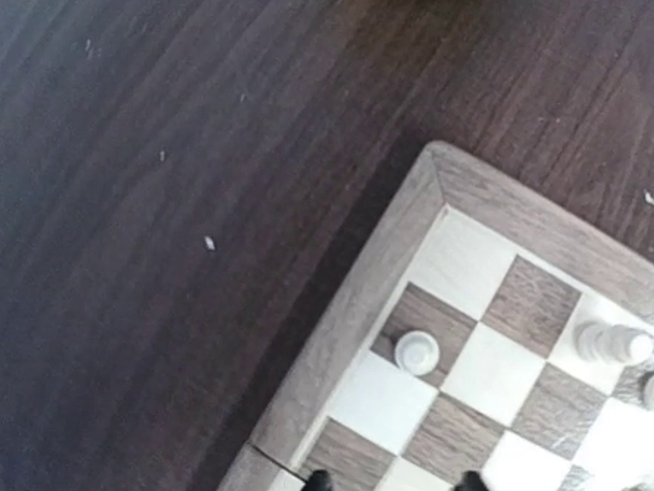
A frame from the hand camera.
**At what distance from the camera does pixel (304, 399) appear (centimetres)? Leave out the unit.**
18.4

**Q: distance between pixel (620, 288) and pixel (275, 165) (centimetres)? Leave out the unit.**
16.0

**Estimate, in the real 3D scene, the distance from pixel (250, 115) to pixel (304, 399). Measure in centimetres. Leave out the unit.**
13.5

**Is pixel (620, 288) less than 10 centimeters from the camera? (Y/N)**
N

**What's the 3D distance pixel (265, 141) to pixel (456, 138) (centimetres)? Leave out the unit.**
8.9

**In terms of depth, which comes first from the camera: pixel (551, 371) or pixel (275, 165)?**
pixel (551, 371)

